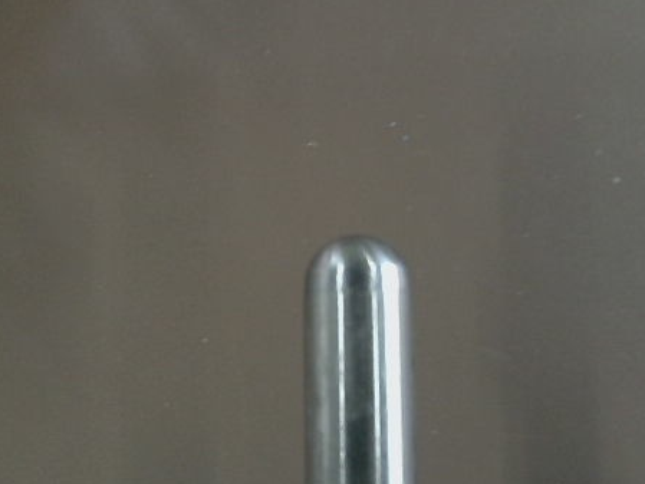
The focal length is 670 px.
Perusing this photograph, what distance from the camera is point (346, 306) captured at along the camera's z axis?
131 millimetres

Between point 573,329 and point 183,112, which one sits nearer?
point 573,329

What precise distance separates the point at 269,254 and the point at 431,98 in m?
0.086

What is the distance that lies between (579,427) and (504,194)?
0.280ft

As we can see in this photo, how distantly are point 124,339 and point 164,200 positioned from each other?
55 millimetres

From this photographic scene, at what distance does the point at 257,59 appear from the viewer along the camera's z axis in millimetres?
263

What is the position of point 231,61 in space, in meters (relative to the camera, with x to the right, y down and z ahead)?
(-0.036, -0.072, 0.264)

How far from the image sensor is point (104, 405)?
247 millimetres

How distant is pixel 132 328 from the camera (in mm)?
251

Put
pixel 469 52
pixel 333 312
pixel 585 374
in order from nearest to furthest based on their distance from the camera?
pixel 333 312, pixel 585 374, pixel 469 52

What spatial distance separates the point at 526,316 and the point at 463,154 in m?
0.064

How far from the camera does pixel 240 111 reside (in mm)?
260

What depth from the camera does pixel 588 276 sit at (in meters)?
0.241

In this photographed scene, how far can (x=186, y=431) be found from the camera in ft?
0.797

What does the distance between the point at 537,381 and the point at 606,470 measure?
37 millimetres

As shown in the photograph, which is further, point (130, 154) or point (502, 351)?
point (130, 154)

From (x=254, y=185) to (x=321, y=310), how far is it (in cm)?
13.0

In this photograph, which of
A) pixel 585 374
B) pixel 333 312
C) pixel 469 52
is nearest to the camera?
pixel 333 312

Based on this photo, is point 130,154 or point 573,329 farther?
point 130,154

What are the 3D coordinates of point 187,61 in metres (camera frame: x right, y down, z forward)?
(-0.054, -0.072, 0.265)

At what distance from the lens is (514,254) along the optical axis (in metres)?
0.244

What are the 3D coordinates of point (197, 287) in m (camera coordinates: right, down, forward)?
(-0.047, 0.017, 0.251)

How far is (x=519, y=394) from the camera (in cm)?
23.6
